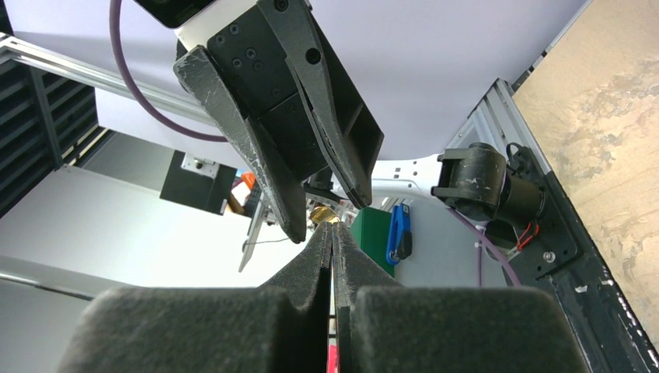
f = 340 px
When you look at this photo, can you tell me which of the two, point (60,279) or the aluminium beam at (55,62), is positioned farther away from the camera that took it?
Point (60,279) lies farther out.

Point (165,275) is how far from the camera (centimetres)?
Looks like 279.8 centimetres.

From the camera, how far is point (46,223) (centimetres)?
Depth: 274.5 centimetres.

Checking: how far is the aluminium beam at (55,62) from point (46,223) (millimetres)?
Roughly 2825 millimetres.

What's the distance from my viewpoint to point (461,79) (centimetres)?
It's 65.1 centimetres away.

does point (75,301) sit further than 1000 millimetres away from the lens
yep

